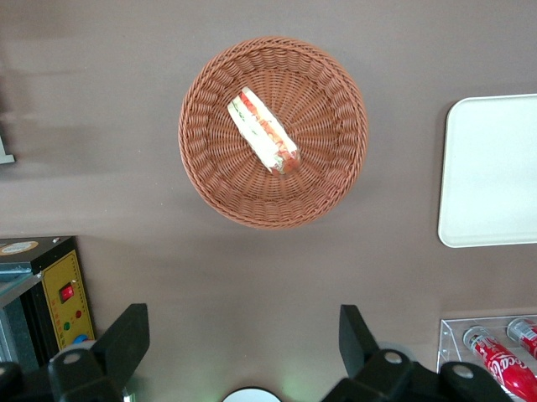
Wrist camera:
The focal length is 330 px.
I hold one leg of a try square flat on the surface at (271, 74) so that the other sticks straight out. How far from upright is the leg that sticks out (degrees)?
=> 5 deg
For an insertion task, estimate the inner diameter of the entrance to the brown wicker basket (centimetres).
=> 27.5cm
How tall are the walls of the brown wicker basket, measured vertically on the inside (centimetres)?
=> 4.6cm
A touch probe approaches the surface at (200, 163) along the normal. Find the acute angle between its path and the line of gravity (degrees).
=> 62 deg
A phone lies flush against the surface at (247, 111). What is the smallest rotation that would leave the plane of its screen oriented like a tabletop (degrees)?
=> 44 deg
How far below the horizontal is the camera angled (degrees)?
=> 76 deg
